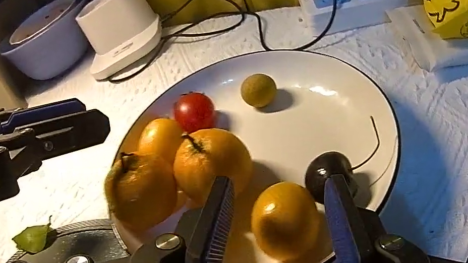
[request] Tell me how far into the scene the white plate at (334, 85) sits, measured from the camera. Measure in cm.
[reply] 20.6 cm.
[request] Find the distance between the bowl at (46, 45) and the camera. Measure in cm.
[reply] 30.5 cm.
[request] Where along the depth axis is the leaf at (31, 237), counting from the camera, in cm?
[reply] 17.3 cm.
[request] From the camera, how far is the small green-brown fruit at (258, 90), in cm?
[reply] 21.6 cm.
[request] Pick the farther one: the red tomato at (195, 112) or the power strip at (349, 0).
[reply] The power strip.
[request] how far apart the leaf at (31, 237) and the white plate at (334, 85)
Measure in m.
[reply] 0.267 m.
